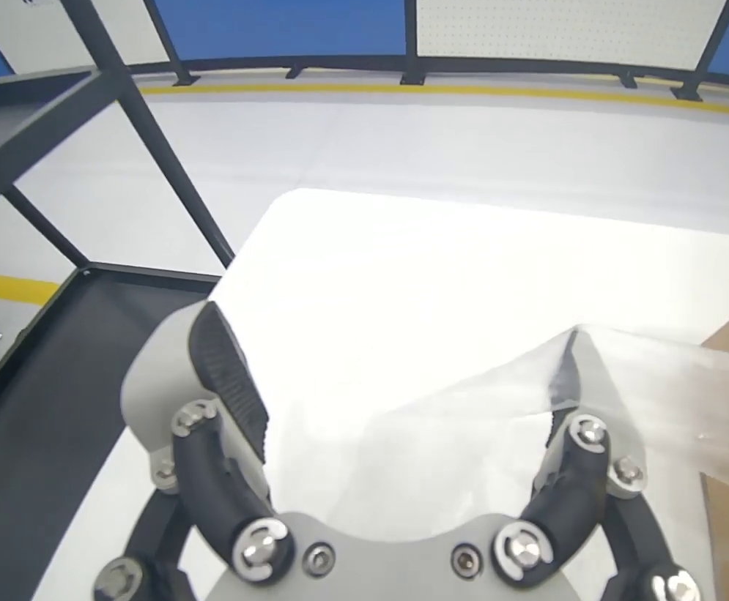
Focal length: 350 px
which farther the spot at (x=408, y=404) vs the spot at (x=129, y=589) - The spot at (x=408, y=404).
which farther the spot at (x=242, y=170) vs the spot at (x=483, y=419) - The spot at (x=242, y=170).
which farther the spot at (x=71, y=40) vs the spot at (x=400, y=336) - The spot at (x=71, y=40).
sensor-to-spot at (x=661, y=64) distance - 63.9 inches.
